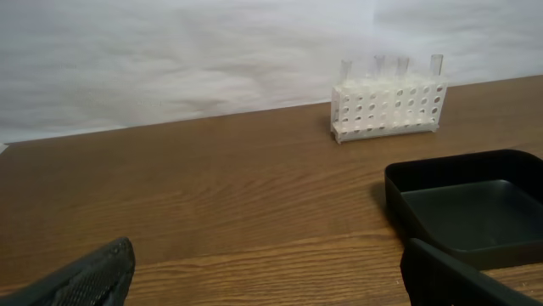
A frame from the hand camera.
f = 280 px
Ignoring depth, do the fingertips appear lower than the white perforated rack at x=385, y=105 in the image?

Yes.

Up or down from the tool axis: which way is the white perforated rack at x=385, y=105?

Down.

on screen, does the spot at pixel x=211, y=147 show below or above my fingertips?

Above.

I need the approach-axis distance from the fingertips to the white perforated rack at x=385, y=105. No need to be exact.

~37 cm.

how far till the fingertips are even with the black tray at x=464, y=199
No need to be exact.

~21 cm.

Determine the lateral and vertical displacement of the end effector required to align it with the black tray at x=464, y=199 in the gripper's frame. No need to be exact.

23 cm to the right, then 12 cm down.

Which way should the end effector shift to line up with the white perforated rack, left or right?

Right.

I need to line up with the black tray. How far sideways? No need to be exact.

23 cm to the right.

